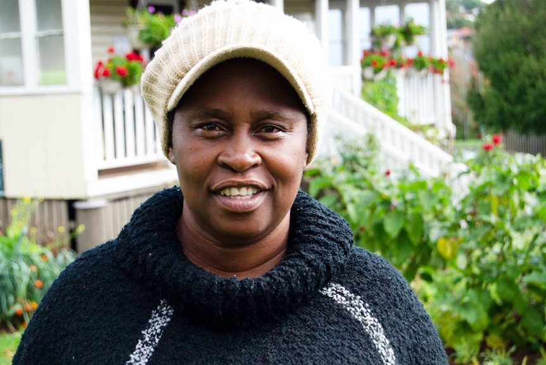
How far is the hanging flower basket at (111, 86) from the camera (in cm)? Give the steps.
Endpoints: (99, 86), (122, 86)
Actual span: about 22.1 cm
Span in the image = 122 - 99 = 23 px
Focal length: about 710 px
Distance = focal length * actual span / span in the image = 710 * 22.1 / 23 = 682.2 cm
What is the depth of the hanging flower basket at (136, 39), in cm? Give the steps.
Endpoints: (129, 25), (141, 50)
Actual span: about 32.3 cm
Span in the image = sqrt((141 - 129)^2 + (50 - 25)^2) = 28 px
Distance = focal length * actual span / span in the image = 710 * 32.3 / 28 = 819.0 cm
